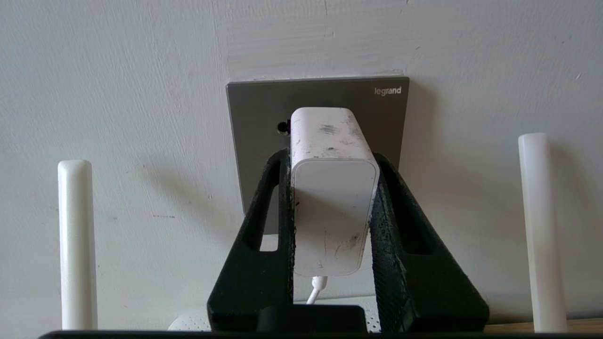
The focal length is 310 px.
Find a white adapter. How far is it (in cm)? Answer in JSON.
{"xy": [333, 164], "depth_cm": 9.9}
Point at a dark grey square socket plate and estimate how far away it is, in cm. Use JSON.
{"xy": [264, 101], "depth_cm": 14.8}
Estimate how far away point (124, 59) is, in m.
0.144
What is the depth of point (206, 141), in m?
0.164
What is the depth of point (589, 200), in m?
0.195
